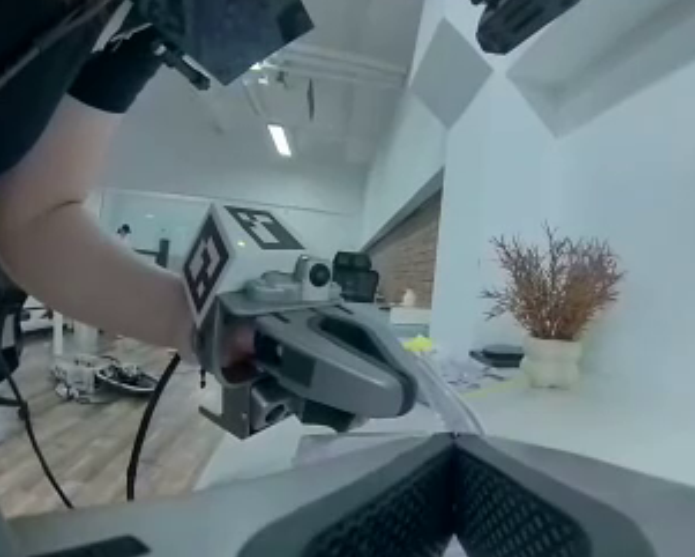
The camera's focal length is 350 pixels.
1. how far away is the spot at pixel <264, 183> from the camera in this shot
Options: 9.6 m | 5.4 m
5.4 m
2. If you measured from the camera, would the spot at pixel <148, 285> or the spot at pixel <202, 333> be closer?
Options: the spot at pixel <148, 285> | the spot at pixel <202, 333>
the spot at pixel <202, 333>
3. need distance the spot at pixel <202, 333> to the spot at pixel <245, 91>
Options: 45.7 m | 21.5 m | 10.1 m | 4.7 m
4.7 m
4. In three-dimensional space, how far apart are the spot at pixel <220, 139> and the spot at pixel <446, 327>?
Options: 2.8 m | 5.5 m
5.5 m
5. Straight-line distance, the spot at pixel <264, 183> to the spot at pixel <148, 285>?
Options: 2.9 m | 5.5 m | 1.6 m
5.5 m
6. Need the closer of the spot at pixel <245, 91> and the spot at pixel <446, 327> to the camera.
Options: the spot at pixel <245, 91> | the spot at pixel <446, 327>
the spot at pixel <446, 327>
